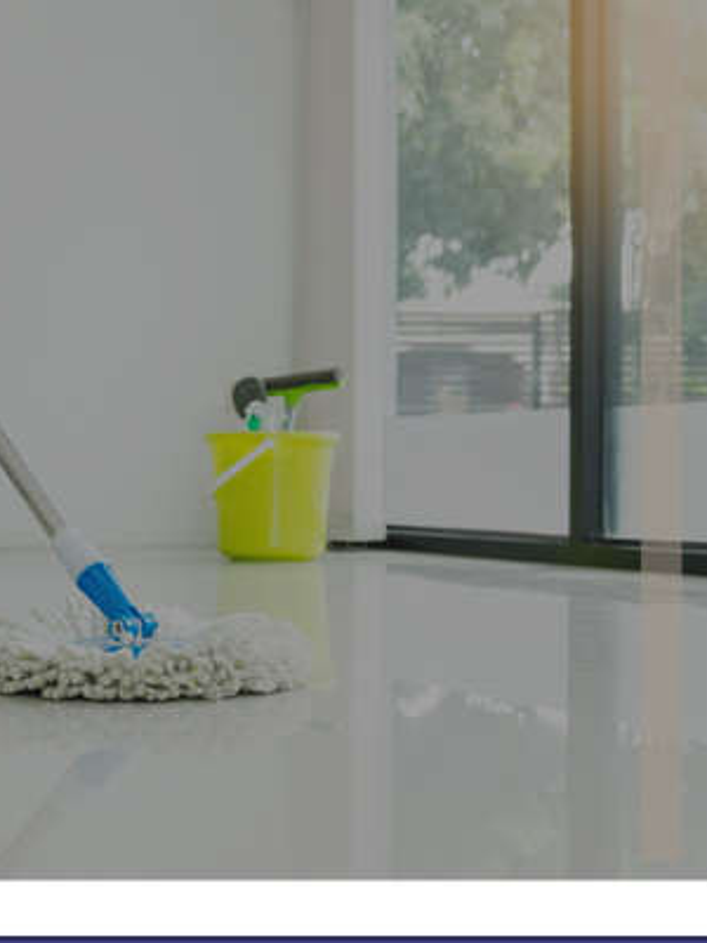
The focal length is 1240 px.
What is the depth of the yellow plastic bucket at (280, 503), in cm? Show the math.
Opposite edges: (205, 440), (339, 440)
Actual size ≈ 29.4 cm
Size in the image = 339 - 205 = 134 px
Depth = focal length · actual size / size in the image = 1240 · 29.4 / 134 = 272.1 cm
